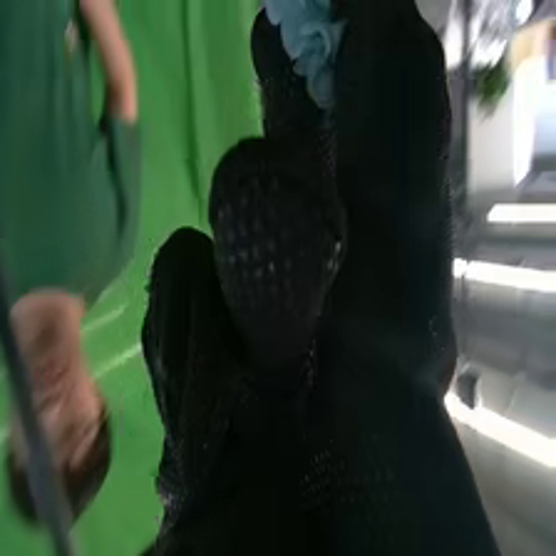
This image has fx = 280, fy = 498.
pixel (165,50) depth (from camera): 1192 millimeters
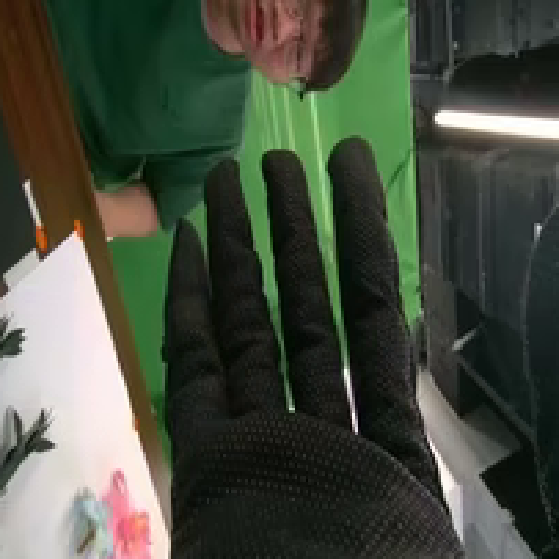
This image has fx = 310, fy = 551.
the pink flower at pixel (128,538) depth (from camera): 326 millimeters
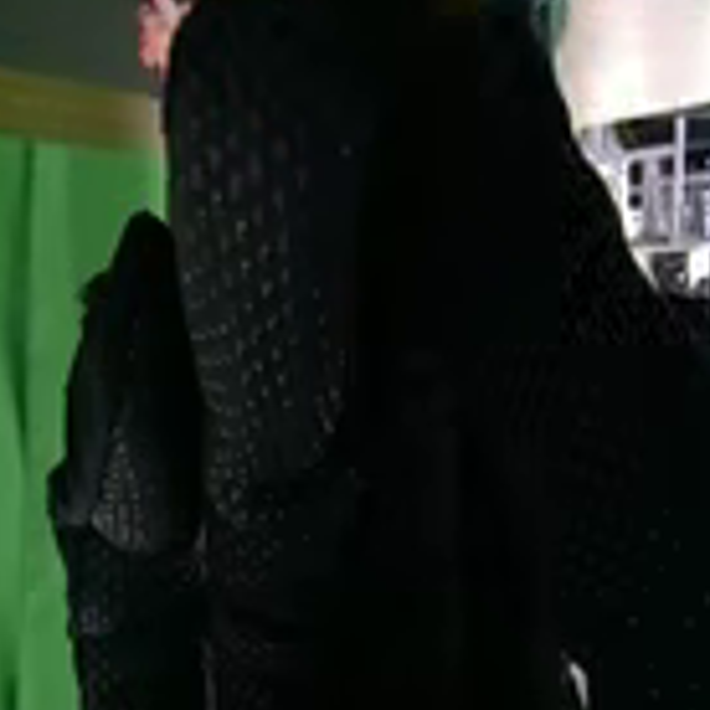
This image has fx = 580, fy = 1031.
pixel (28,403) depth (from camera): 1312 millimeters
